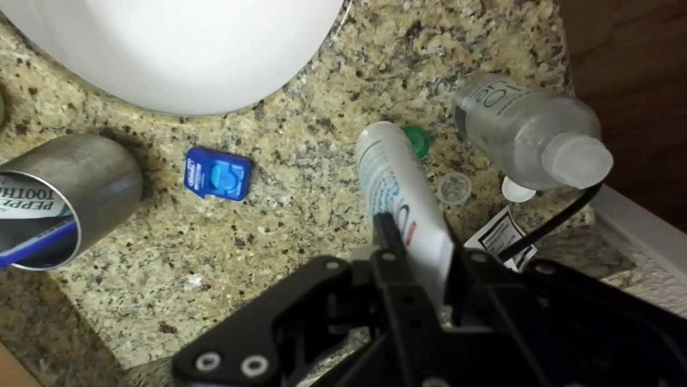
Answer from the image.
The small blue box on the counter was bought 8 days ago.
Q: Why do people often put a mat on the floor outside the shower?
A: It soaks up water and helps keep people from slipping.
Q: From the camera, how far is pixel (x=375, y=163)?
A: 19.0 cm
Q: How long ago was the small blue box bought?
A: It was bought 8 days ago.
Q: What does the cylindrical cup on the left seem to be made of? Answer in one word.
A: Metal
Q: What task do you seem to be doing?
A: I seem to be picking up or placing a white container on a bathroom counter.
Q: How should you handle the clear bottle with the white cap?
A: Grip it gently around its body and keep it upright so nothing leaks.
